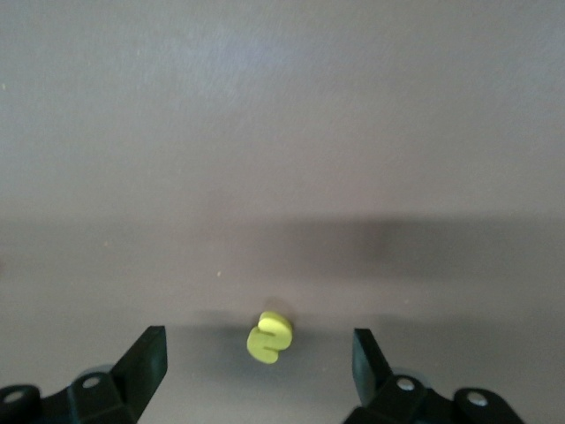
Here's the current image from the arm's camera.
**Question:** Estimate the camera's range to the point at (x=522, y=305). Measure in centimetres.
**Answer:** I'd estimate 17.0 centimetres.

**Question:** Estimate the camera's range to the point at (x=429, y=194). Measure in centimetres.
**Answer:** I'd estimate 16.5 centimetres.

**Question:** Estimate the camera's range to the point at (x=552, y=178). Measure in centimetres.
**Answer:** I'd estimate 15.8 centimetres.

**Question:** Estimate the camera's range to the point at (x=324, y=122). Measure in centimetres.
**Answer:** I'd estimate 16.3 centimetres.

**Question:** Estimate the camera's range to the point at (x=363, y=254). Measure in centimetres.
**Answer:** I'd estimate 17.3 centimetres.

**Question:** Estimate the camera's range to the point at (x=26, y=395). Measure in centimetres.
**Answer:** I'd estimate 10.0 centimetres.

